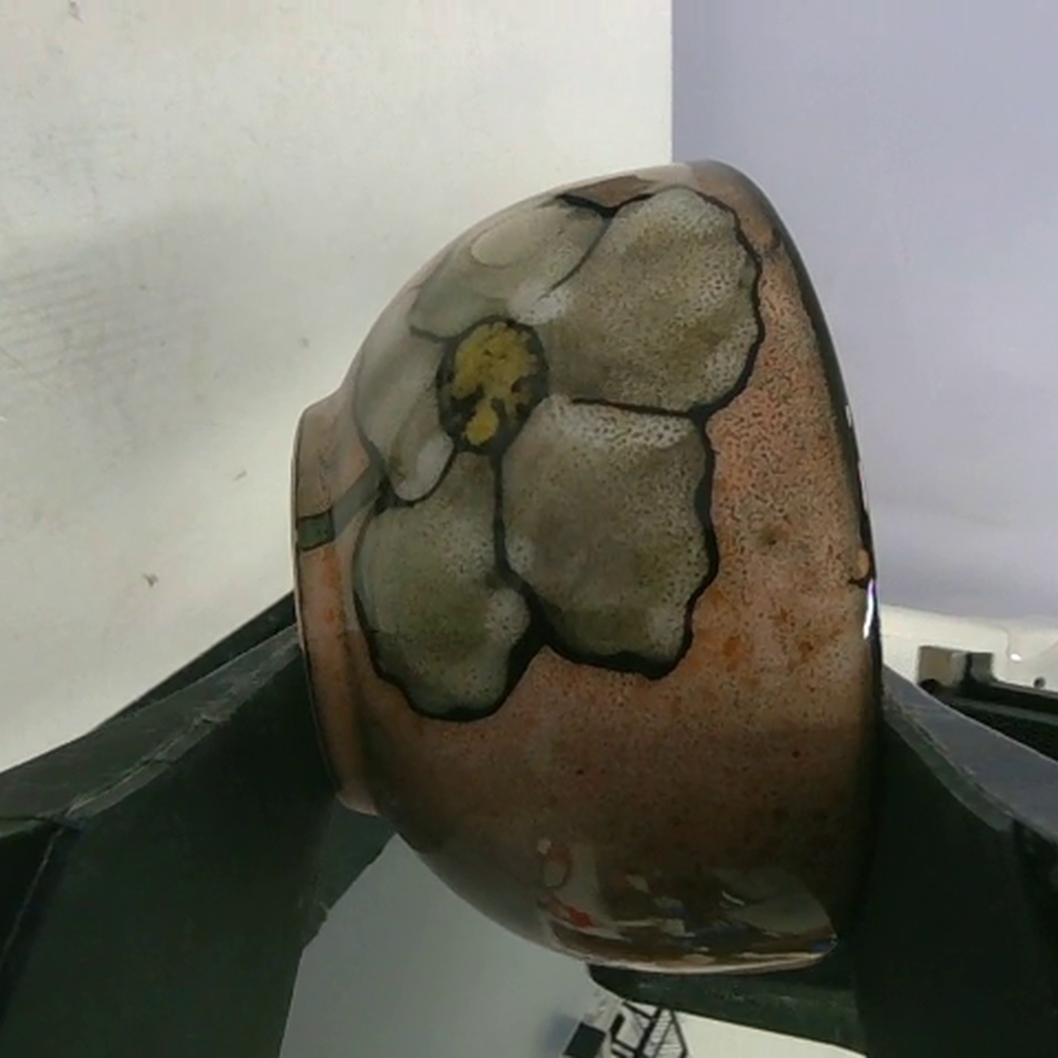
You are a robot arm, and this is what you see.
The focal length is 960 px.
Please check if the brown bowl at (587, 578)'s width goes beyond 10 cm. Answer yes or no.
no
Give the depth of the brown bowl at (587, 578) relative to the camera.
0.104 m
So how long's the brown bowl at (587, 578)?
0.099 m
